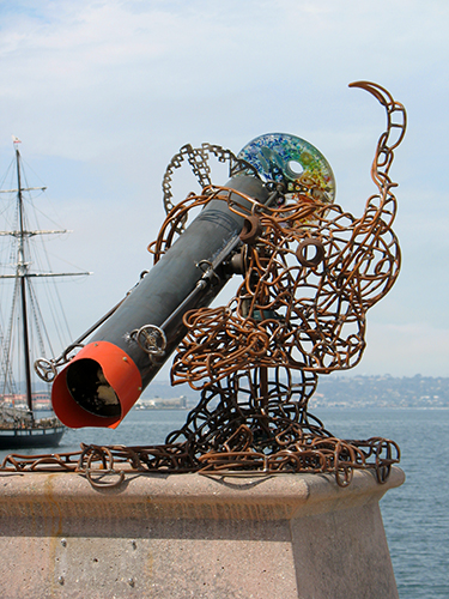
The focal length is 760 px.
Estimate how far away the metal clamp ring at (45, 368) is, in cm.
571.9
